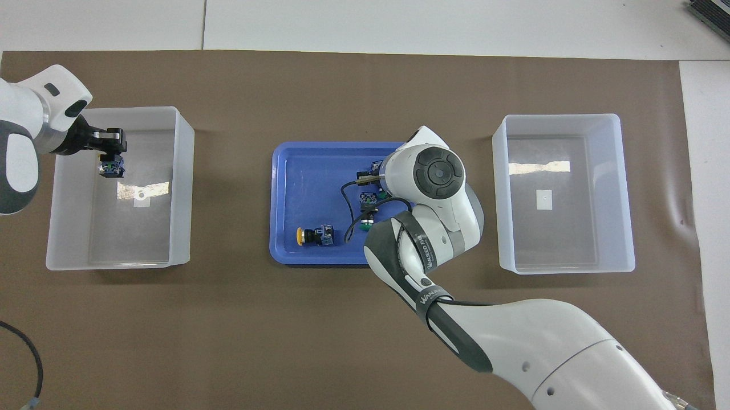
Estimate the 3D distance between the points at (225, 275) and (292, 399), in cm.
30.0
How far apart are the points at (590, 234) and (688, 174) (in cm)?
27.1
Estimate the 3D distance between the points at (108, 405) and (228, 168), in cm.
55.2
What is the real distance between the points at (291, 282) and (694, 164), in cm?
95.5
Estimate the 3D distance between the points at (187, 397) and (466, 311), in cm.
66.3
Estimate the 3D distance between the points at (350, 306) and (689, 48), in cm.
101.3
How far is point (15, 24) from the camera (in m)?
0.940
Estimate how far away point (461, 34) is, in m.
0.941
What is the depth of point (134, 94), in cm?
91.7
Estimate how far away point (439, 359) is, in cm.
84.1
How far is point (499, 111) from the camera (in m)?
0.913
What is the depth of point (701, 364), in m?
0.843
